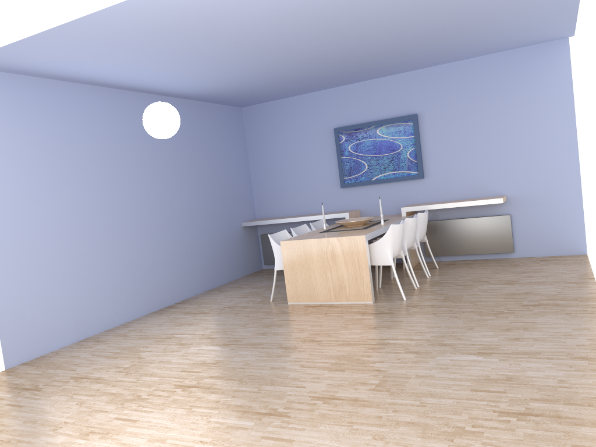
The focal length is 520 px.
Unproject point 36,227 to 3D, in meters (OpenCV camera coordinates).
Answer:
(-2.53, 0.04, 5.00)

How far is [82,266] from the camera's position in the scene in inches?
214

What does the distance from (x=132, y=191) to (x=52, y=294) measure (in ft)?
5.23

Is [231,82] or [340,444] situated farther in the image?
[231,82]

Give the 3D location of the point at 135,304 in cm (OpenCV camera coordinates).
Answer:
(-190, 95, 606)

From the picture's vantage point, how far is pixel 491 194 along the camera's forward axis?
272 inches

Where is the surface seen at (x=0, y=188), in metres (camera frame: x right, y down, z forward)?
(-2.71, -0.32, 4.70)

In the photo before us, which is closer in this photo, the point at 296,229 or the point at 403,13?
the point at 403,13

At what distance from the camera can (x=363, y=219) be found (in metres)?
6.63

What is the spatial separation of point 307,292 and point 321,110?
3305mm

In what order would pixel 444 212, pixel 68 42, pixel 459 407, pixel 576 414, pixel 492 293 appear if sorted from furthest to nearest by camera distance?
pixel 444 212 → pixel 492 293 → pixel 68 42 → pixel 459 407 → pixel 576 414

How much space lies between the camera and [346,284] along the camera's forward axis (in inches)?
215

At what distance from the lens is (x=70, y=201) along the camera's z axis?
211 inches

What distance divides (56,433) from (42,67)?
334cm

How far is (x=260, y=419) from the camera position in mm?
2963

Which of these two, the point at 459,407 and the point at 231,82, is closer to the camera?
the point at 459,407

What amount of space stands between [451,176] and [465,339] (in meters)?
3.67

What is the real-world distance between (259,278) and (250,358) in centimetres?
370

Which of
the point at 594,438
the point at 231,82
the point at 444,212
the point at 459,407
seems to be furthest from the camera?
the point at 444,212

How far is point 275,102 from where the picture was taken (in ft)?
26.9

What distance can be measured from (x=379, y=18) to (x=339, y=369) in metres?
3.06

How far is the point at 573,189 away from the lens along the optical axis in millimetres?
6487

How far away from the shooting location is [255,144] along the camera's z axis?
8.44 m
